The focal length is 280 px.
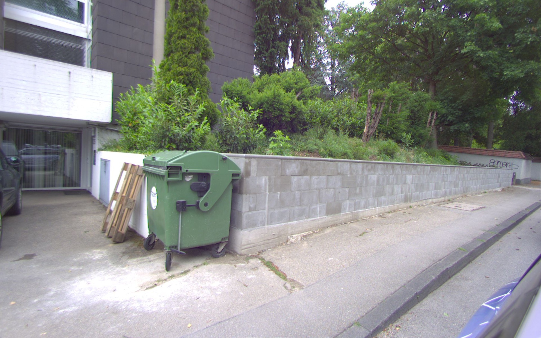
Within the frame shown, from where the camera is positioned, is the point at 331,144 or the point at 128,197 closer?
the point at 128,197

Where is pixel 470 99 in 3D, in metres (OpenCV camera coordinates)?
(12.20, -3.81, 16.77)

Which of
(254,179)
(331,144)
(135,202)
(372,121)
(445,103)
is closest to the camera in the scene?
(254,179)

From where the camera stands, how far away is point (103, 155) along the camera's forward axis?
725cm

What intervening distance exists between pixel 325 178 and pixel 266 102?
269 centimetres

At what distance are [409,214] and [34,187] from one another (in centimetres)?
1110

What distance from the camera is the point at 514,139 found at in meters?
20.4

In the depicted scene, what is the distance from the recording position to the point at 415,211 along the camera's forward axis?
715 centimetres

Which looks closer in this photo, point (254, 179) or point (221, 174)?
point (221, 174)

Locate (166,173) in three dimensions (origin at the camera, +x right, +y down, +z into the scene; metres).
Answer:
(-1.18, 0.09, 3.28)

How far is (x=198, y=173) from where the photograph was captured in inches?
140

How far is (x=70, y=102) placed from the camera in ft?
23.3

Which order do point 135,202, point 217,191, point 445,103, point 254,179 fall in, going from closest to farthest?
point 217,191
point 254,179
point 135,202
point 445,103

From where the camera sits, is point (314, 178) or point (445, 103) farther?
point (445, 103)

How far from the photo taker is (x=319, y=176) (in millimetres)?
5126

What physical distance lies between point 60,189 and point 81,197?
1.93 meters

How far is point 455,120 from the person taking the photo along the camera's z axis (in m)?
17.8

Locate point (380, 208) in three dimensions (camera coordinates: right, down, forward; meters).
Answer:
(2.71, 0.98, 6.67)

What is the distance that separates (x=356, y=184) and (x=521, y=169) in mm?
20813

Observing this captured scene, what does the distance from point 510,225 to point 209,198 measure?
694 centimetres

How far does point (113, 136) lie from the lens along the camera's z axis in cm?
824

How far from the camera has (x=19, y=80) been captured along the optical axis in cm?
645

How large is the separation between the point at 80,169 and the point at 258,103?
23.2 feet
